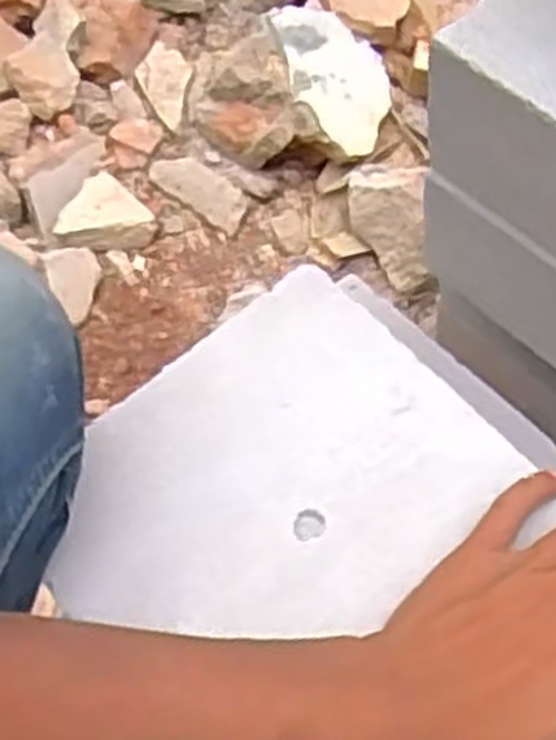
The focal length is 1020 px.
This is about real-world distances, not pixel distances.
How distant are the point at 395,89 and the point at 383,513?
589 mm

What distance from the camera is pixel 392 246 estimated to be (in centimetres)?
87.3

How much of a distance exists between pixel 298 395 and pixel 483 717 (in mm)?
182

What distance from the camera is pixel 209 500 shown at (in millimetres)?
499

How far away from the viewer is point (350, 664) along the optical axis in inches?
15.68

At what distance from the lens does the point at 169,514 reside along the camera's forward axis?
0.499 meters

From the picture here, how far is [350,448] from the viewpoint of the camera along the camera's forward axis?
1.632ft

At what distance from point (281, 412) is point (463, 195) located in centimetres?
16.3

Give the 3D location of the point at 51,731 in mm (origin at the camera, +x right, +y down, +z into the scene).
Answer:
(-69, 112, 349)

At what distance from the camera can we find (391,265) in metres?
0.877

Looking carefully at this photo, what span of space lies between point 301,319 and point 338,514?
0.104 meters

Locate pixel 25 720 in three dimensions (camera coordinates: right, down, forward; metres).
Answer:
(-0.077, 0.107, 0.346)

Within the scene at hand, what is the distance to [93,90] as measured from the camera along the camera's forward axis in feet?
3.205

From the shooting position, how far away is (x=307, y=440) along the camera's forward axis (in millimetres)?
503

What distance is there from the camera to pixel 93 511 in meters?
0.505

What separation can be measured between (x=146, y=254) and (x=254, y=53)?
209 millimetres

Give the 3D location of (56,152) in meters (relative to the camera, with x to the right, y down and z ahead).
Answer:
(-0.196, -0.197, 0.926)
